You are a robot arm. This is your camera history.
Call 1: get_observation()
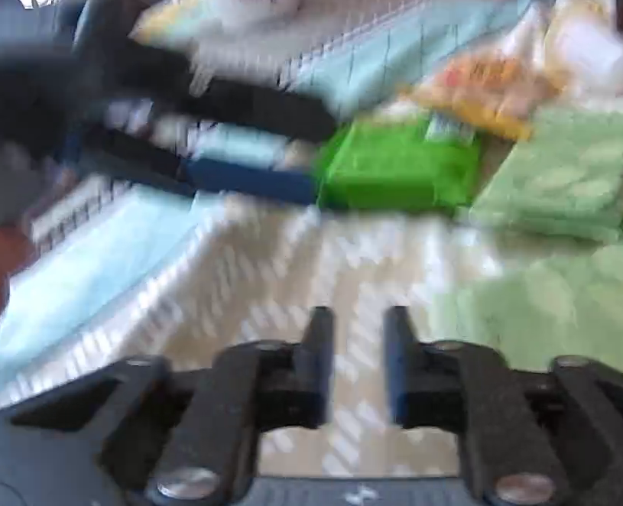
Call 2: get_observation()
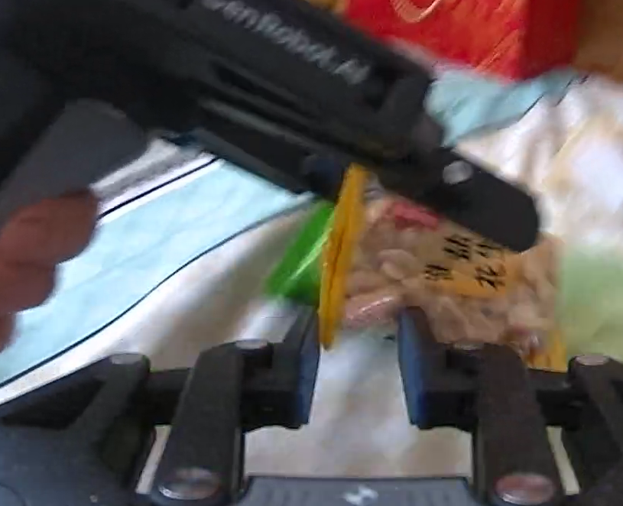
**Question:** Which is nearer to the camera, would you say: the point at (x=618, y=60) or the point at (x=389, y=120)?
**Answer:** the point at (x=389, y=120)

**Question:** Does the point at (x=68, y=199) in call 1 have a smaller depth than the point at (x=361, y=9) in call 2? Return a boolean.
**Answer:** true

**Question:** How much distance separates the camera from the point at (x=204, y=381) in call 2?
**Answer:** 86 millimetres

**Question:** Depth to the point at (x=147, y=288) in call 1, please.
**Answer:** 250 millimetres

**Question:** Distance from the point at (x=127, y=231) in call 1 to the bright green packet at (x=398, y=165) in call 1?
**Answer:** 152 millimetres

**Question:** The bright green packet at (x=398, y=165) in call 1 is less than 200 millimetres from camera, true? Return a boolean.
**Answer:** false

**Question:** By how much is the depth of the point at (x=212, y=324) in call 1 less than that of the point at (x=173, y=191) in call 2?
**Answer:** 84 millimetres

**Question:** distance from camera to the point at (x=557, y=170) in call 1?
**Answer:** 209 millimetres

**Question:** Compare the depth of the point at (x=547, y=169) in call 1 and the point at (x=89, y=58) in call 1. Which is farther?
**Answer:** the point at (x=547, y=169) in call 1

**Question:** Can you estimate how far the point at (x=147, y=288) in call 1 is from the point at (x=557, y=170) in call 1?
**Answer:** 182 millimetres

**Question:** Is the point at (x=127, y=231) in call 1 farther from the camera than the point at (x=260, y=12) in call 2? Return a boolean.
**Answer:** true

